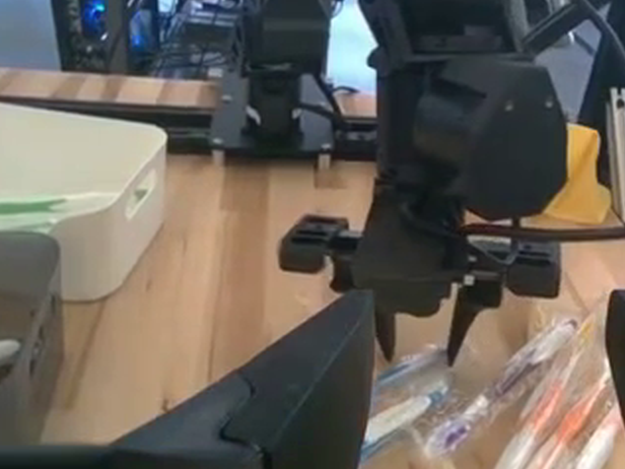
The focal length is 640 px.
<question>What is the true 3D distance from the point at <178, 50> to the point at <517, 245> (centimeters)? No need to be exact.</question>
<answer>241 cm</answer>
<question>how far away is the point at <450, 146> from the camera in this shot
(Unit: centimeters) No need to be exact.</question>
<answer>30 cm</answer>
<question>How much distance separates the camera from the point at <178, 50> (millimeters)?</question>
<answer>2602 mm</answer>
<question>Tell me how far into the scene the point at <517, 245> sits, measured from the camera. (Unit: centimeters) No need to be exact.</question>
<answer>39 cm</answer>
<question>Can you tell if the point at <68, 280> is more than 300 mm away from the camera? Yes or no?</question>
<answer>yes</answer>
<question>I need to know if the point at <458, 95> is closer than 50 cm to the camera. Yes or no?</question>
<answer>yes</answer>
